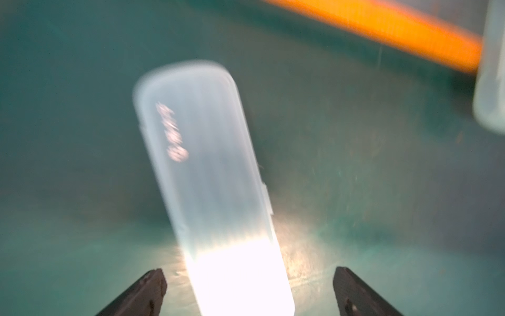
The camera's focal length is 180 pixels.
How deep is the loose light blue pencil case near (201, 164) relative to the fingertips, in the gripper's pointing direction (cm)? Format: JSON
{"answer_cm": 7.2}
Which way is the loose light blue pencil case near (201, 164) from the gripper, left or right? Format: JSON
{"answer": "left"}
